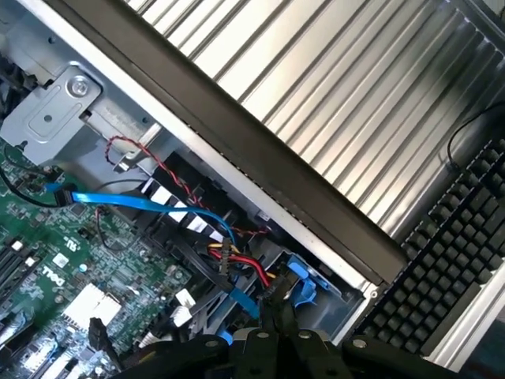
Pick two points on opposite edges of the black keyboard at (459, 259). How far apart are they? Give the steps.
Actual size ≈ 11.9 cm
Endpoints: (417, 226), (487, 281)
Apparent size = √((487 - 417)² + (281 - 226)²) = 89 px
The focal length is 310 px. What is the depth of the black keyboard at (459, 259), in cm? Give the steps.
Distance = focal length × actual size / apparent size = 310 × 11.9 / 89 = 41.4 cm
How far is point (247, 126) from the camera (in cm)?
21.6
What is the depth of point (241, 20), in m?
0.39
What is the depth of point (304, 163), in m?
0.23
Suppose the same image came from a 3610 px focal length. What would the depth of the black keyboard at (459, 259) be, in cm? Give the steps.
Distance = focal length × actual size / apparent size = 3610 × 11.9 / 89 = 482.7 cm
